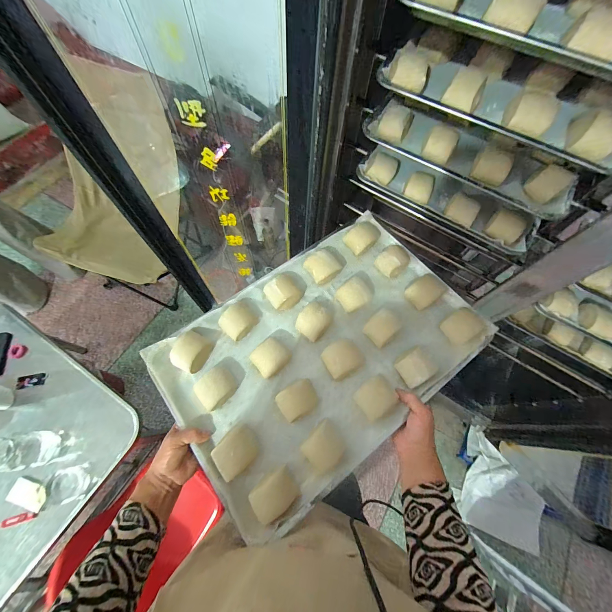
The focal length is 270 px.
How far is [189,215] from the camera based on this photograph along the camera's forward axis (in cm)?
145.3

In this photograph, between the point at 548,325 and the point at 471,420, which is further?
the point at 471,420

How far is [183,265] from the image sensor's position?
943mm

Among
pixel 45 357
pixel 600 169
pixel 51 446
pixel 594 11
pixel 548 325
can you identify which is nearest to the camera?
pixel 594 11

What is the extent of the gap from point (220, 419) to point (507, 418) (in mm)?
1235

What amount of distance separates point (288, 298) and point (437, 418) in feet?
4.13

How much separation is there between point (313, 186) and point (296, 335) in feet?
1.10

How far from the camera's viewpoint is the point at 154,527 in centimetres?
40.1

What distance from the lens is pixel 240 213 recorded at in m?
1.58

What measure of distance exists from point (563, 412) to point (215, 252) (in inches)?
68.01

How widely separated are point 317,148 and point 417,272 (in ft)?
1.07

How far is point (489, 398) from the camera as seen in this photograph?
1230mm

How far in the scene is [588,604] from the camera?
44.12 inches

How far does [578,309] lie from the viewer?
0.61 meters

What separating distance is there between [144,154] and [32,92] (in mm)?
967

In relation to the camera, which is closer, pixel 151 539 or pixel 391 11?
pixel 151 539

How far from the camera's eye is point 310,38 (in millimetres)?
394

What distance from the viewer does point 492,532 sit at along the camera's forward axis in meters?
1.17

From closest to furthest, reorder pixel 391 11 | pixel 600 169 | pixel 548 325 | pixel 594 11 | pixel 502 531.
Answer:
pixel 594 11 < pixel 600 169 < pixel 391 11 < pixel 548 325 < pixel 502 531

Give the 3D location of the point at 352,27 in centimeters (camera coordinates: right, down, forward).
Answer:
(6.5, -39.2, 38.3)

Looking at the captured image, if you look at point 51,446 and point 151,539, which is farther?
point 51,446

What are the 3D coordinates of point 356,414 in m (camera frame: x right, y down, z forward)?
(0.093, 0.199, 0.498)

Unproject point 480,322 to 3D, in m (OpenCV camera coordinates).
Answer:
(0.345, 0.033, 0.538)
